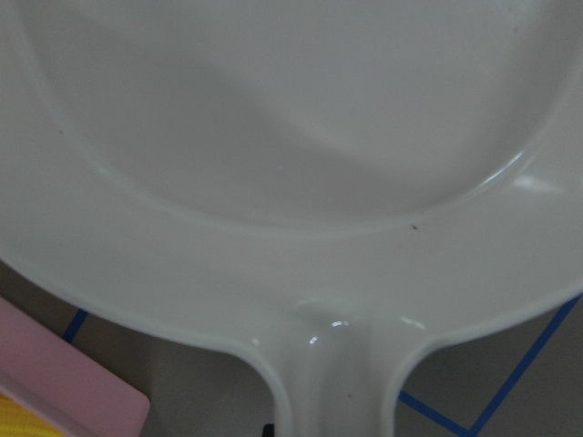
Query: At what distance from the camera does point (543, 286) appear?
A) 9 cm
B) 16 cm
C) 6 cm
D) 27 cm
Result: B)
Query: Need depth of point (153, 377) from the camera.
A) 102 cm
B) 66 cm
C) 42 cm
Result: C)
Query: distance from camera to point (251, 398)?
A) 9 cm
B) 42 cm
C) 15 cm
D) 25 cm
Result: B)
